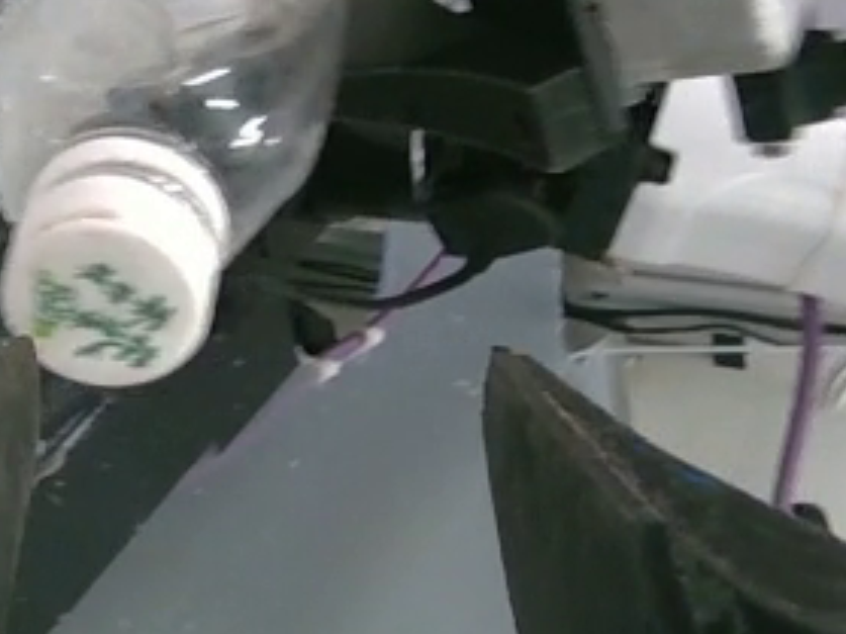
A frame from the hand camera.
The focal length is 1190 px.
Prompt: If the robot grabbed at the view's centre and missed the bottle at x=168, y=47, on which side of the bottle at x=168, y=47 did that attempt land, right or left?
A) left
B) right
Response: B)

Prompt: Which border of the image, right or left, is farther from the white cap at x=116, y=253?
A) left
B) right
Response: B)

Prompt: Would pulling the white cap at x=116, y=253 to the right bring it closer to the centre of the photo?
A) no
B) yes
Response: B)

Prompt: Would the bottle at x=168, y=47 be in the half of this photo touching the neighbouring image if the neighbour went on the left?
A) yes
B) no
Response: A)

